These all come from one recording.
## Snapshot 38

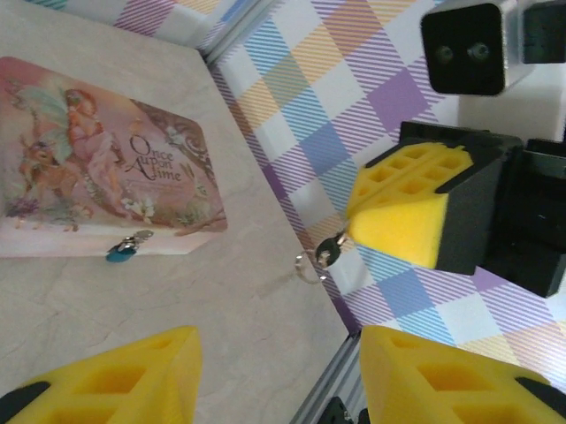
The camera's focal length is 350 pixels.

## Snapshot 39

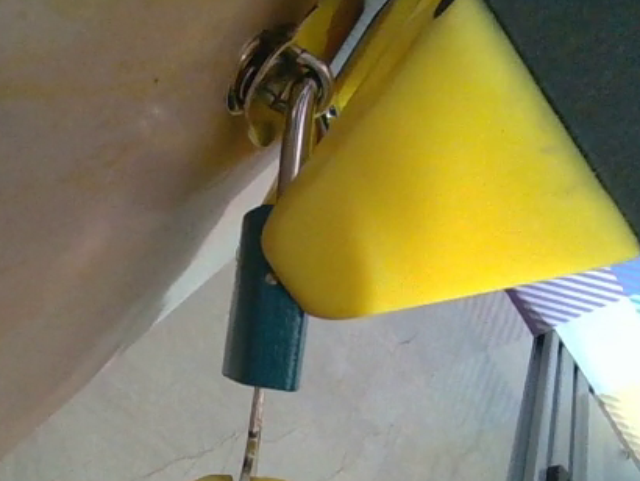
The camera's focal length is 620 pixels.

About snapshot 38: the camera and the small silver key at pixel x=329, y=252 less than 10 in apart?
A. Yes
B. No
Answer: A. Yes
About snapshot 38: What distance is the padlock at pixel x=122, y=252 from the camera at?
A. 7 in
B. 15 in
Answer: B. 15 in
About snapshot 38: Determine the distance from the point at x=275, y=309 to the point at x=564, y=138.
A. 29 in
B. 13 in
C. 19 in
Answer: C. 19 in
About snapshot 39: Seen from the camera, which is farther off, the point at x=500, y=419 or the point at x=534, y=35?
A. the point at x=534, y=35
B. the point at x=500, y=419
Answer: B. the point at x=500, y=419
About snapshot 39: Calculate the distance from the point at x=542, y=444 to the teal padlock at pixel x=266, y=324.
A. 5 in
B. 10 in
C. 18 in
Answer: C. 18 in
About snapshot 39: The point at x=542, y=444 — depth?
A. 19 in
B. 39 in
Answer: A. 19 in
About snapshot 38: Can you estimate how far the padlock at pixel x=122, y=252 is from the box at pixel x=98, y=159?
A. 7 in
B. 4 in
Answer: B. 4 in
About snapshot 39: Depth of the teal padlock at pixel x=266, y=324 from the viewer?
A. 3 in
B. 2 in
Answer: A. 3 in
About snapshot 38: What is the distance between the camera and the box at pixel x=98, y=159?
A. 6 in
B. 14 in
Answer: B. 14 in
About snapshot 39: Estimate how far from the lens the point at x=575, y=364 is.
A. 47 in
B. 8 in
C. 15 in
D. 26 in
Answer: D. 26 in
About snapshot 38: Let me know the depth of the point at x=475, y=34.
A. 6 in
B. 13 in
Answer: A. 6 in
